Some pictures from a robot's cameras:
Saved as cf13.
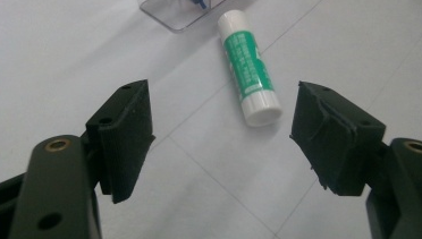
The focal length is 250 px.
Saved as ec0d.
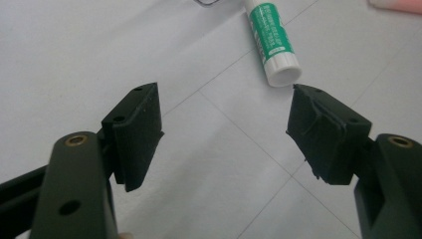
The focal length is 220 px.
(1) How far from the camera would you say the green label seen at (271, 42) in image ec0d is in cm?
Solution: That's 16.6 cm.
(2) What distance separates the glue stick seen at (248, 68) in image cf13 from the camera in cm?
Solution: About 17.1 cm.
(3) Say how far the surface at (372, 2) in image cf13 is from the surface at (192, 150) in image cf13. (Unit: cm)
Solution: Roughly 23.3 cm.
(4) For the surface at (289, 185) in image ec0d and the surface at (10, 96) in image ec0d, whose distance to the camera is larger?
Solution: The farther one is the surface at (10, 96) in image ec0d.
